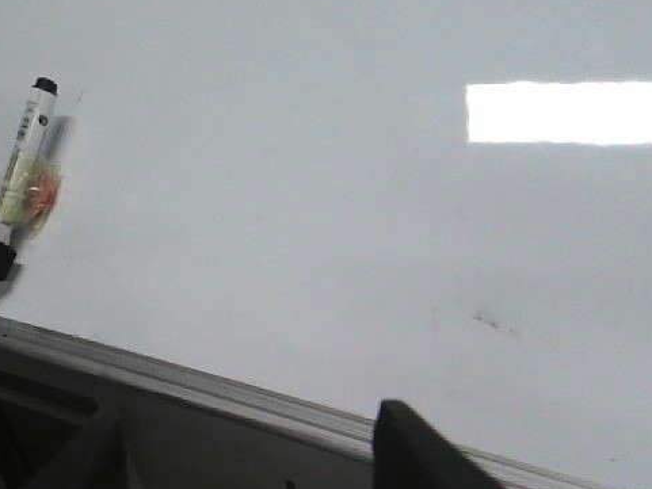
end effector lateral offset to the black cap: Left by 0.126 meters
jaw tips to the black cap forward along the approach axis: 0.335 meters
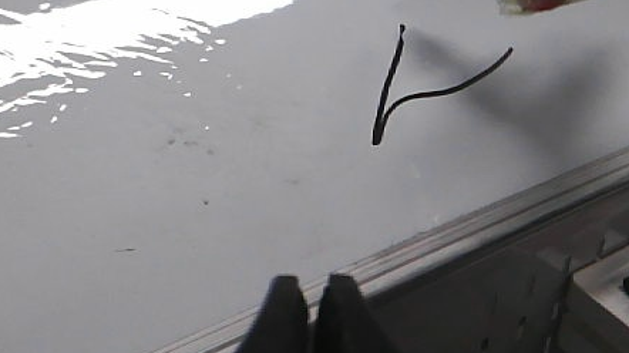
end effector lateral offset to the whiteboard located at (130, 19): Left by 0.085 meters
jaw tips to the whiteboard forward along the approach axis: 0.244 meters
